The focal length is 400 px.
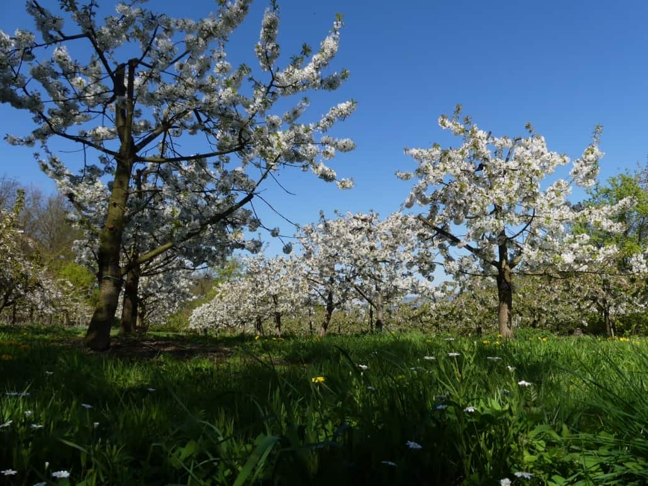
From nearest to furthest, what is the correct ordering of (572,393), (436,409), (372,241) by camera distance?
(436,409), (572,393), (372,241)

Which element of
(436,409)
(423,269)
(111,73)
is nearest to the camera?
(436,409)

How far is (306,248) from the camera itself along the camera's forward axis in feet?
71.7

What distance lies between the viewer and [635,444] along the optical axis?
5.19 feet

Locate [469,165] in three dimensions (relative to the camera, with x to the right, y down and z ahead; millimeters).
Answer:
(3994, -2131, 11016)

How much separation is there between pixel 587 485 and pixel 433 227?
32.7 feet

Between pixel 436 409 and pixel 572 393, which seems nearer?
pixel 436 409

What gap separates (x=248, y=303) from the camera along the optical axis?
30172 mm

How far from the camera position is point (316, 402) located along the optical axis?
2.31 m

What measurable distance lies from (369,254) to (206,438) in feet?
59.2

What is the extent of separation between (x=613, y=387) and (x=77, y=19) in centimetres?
833

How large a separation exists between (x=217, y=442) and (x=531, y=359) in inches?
129

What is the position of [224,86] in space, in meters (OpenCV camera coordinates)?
(-1.75, -2.77, 7.07)

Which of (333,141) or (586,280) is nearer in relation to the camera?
(333,141)

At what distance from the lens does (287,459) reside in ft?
5.13

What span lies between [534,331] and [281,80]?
16.8 m

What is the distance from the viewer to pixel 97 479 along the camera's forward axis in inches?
64.8

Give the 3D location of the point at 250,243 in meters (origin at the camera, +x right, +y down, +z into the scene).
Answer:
(-2.19, 0.00, 11.98)

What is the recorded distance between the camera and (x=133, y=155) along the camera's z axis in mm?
7680

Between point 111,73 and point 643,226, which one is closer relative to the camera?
point 111,73

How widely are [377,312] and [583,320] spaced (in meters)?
13.7

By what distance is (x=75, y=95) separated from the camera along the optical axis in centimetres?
768

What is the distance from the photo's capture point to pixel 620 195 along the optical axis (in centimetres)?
3116
